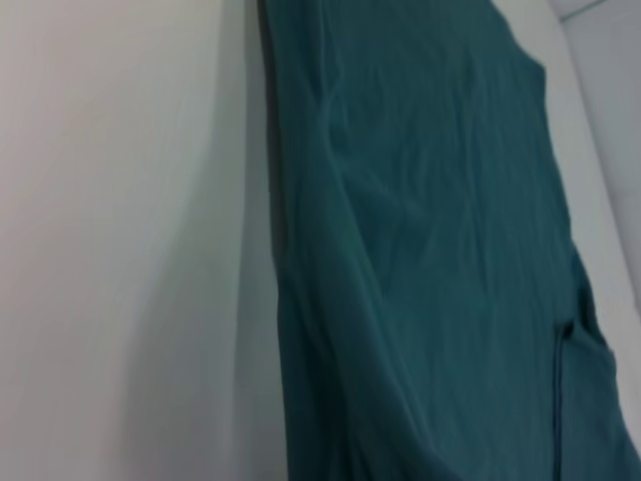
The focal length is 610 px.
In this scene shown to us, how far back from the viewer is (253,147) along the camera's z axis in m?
0.264

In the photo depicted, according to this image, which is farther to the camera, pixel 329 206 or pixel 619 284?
pixel 619 284

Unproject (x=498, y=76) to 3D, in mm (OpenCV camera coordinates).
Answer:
(188, -171, 626)

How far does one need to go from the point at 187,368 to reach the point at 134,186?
0.063 meters

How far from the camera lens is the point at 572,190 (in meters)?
0.768

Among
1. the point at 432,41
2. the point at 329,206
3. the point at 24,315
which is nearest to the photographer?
the point at 24,315

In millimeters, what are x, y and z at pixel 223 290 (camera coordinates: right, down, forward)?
(-33, 17, 222)

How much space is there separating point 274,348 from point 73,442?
87 millimetres

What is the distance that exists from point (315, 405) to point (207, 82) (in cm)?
13.8

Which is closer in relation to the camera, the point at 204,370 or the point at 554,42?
the point at 204,370

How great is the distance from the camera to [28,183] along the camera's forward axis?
17.4 centimetres

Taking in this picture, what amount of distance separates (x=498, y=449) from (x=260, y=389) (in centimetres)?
19.9

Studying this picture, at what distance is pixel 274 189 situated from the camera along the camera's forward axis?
0.266 meters

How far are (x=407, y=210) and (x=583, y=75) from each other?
86.4 centimetres

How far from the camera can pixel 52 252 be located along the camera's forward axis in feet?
0.568

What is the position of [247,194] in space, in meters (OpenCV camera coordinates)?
(-0.027, -0.020, 0.250)

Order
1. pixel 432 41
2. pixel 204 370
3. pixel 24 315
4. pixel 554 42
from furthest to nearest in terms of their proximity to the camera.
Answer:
pixel 554 42 → pixel 432 41 → pixel 204 370 → pixel 24 315

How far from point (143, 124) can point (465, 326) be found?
0.786 ft

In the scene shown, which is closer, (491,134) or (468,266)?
(468,266)

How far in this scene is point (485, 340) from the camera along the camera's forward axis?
0.393m

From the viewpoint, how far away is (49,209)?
177mm

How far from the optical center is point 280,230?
0.851 feet

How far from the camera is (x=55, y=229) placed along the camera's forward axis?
176mm
